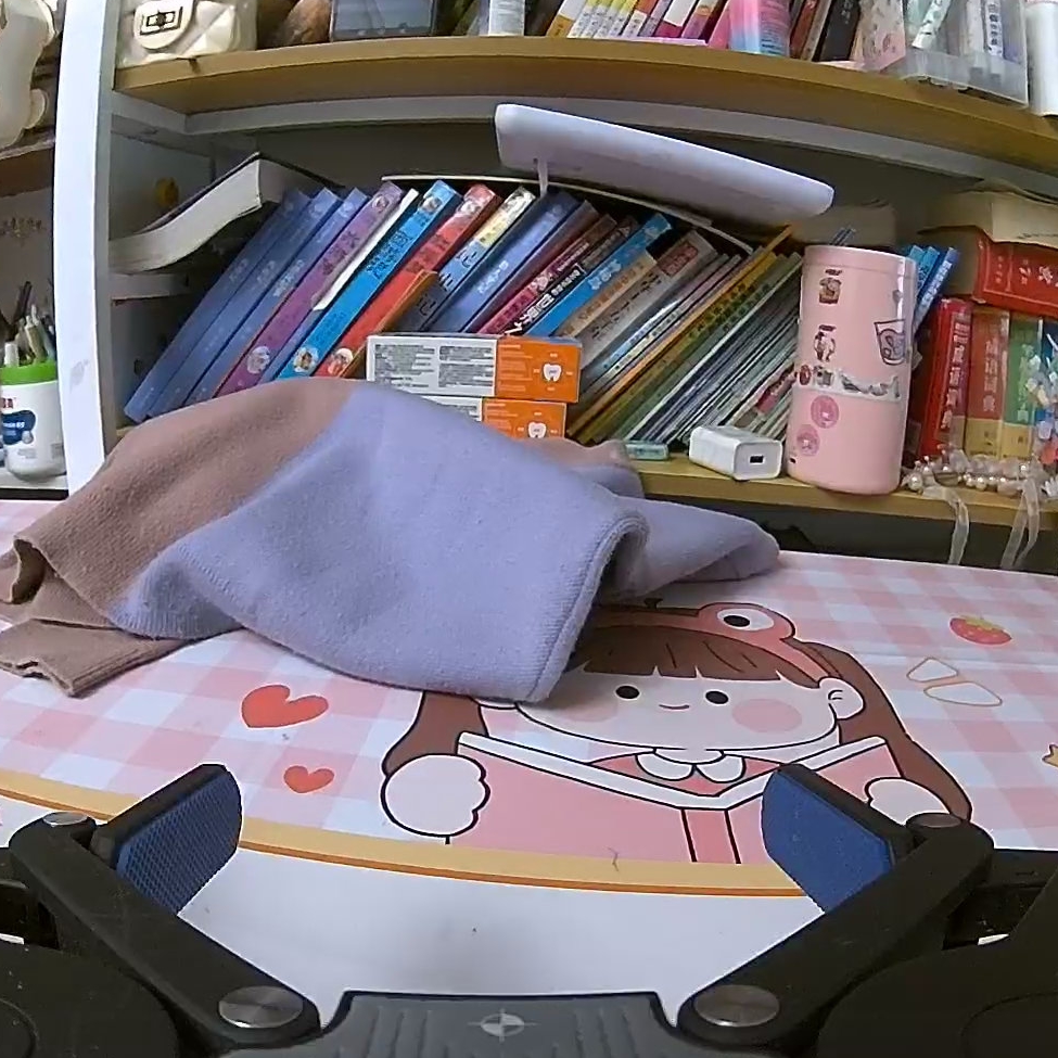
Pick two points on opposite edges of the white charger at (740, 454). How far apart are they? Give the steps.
True span ~ 6.8 cm
Opposite edges: (688, 438), (782, 468)
Span in pixels = sqrt((782 - 688)**2 + (468 - 438)**2) = 99 px
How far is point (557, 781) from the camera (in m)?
0.262
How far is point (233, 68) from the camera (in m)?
0.460
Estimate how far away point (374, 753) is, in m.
0.273
